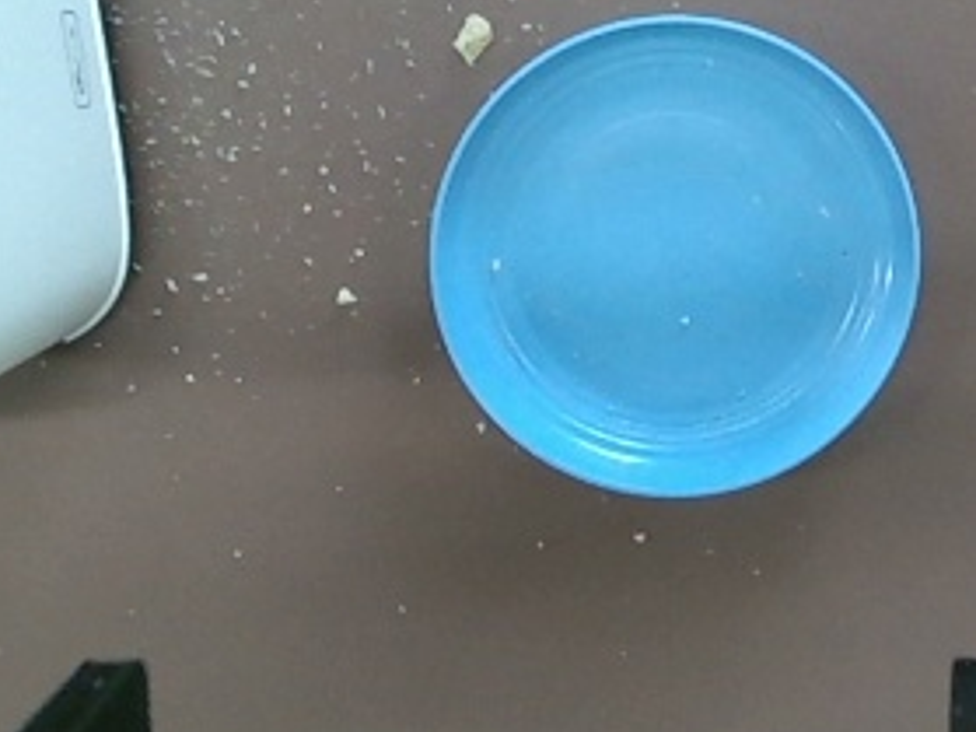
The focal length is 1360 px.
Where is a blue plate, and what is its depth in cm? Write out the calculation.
Location: (673, 257)
Endpoints: (432, 255), (918, 255)
Apparent size = 918 − 432 = 486 px
Real size ≈ 19.7 cm
Depth = focal length × real size / apparent size = 1360 × 19.7 / 486 = 55.1 cm
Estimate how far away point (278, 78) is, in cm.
56.0
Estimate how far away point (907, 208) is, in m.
0.541
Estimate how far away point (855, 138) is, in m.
0.545
